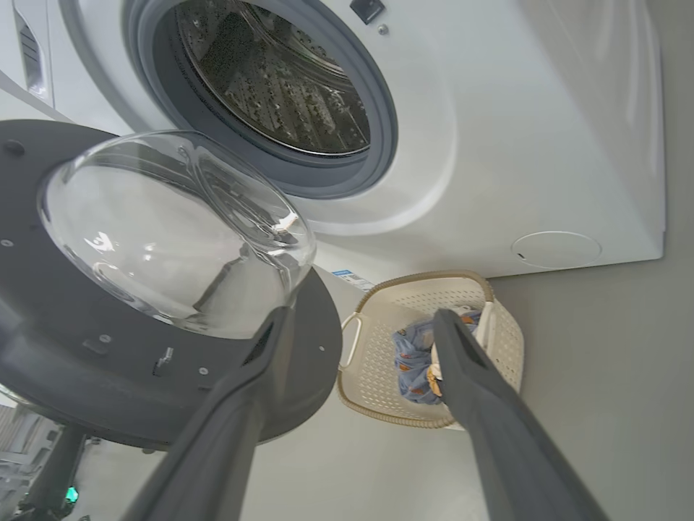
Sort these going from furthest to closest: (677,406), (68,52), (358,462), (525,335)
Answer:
(358,462)
(525,335)
(68,52)
(677,406)

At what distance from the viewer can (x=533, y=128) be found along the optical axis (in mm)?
302

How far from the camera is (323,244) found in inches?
26.51

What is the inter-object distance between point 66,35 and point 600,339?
0.755 m

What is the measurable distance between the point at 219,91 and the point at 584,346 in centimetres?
62.5

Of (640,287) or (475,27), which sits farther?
(640,287)

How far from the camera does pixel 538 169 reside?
0.343 meters

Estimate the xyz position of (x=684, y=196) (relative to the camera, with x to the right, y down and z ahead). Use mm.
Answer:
(444, -84, 447)

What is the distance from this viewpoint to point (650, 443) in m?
0.362

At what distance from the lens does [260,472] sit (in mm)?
851

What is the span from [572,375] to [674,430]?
117mm

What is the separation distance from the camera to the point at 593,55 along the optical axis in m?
0.311

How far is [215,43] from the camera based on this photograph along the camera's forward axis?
511 millimetres

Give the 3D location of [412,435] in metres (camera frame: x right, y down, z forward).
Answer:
(0.108, 0.291, 0.589)

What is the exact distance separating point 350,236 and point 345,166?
0.452ft

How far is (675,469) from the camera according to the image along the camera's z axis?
0.335m

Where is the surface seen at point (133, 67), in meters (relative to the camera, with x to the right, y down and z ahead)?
(-0.262, -0.236, 0.430)

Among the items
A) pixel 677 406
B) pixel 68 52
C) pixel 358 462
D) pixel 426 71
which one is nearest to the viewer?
pixel 426 71

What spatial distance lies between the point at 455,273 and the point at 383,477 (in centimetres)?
36.7

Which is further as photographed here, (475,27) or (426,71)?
(426,71)

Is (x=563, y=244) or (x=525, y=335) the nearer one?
(x=563, y=244)

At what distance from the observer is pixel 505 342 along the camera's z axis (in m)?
0.450

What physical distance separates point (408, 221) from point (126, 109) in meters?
0.436
